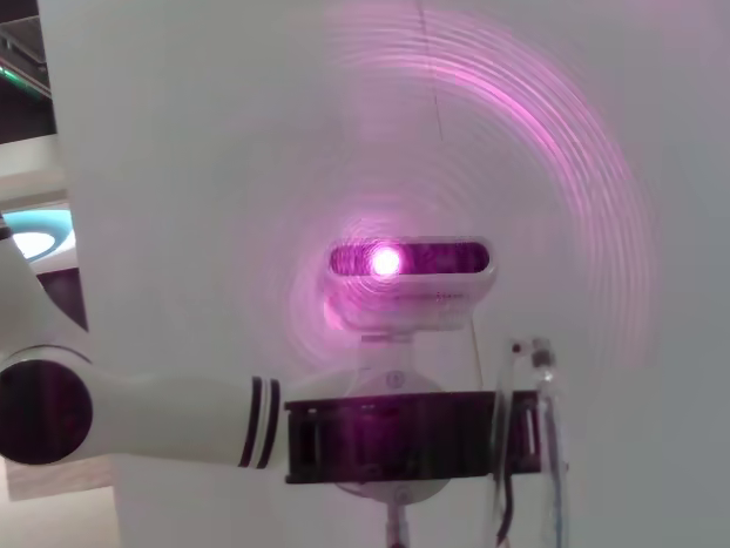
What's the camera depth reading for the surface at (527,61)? 71.7 cm
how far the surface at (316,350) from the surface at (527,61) 36.2 cm
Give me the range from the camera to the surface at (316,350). 72.9 cm
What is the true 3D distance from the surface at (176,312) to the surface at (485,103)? 38.2 cm
